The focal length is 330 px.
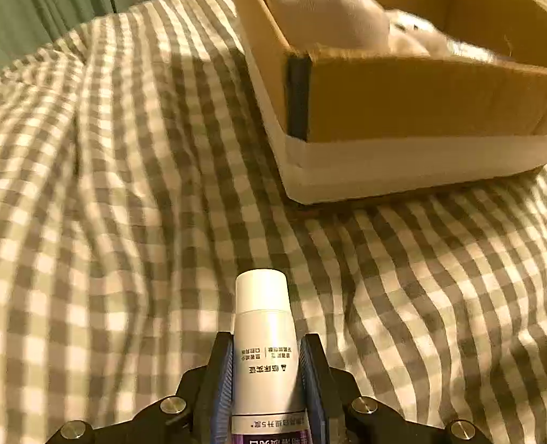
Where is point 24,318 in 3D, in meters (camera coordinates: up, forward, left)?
(-0.036, 0.101, 0.101)

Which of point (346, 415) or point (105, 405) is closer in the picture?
point (346, 415)

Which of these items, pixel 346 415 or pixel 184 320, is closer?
pixel 346 415

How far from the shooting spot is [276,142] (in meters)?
0.165

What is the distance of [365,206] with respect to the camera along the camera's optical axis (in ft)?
0.630

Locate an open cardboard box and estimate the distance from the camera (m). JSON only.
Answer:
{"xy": [418, 103], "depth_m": 0.115}

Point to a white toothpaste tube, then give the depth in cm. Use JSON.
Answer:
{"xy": [271, 392], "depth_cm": 9.3}

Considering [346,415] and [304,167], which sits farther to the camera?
[304,167]

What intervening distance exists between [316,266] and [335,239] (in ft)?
0.066

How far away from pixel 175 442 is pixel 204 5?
0.397 meters

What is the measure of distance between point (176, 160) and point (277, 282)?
4.09 inches

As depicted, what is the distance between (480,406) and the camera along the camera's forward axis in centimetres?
13.0

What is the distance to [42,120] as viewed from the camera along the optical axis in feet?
0.568

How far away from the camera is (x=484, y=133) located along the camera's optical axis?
13.5 centimetres

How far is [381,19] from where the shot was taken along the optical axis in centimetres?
14.9

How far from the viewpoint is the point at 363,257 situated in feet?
0.575

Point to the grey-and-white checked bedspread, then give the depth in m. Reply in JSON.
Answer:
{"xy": [64, 194], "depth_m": 0.166}

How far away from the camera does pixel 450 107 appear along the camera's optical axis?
0.386 feet

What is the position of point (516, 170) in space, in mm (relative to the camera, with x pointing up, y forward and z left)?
(40, 177, -162)

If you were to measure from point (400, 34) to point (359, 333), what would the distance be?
0.583 feet
